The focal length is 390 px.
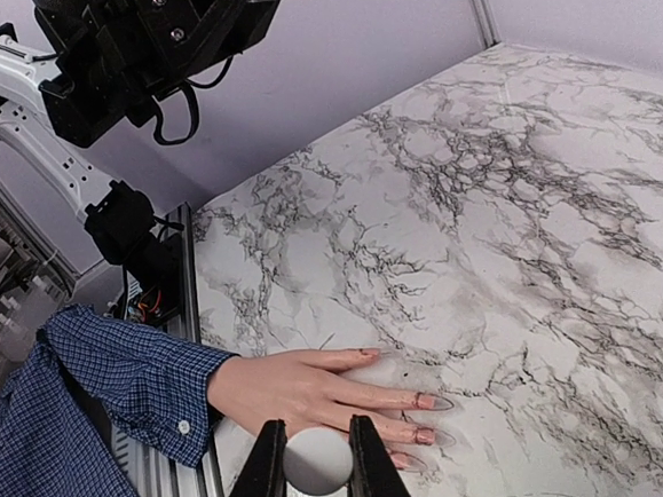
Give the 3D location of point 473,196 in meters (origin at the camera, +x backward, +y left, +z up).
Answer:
(-0.396, -0.150, 0.054)

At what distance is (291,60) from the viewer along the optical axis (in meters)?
0.65

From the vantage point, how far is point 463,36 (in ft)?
2.41

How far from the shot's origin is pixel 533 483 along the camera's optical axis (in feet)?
0.61

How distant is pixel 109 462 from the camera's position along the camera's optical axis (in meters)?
0.31

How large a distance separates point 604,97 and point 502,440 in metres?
0.46

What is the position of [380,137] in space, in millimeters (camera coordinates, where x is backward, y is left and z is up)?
(-576, -75, 166)

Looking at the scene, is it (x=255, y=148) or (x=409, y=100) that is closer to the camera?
(x=409, y=100)

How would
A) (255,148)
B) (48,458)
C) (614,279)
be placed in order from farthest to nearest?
(255,148) > (48,458) > (614,279)

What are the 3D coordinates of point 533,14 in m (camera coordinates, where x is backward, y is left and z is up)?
(-0.591, -0.389, 0.438)

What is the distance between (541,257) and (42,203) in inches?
31.20

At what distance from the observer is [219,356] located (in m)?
0.32

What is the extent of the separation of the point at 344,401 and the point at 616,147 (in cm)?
38.5

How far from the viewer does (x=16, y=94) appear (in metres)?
0.30

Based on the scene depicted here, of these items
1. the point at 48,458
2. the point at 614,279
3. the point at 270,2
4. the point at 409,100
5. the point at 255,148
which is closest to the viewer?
the point at 270,2

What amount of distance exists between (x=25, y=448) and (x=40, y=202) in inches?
18.85

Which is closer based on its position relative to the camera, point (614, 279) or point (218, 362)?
point (614, 279)

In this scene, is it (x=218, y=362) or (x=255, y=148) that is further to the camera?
(x=255, y=148)

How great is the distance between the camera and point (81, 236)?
667mm

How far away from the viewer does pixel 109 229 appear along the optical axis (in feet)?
1.41

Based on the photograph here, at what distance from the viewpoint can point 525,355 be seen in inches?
9.88

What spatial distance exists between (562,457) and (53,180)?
1.879ft

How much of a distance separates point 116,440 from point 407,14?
834 millimetres
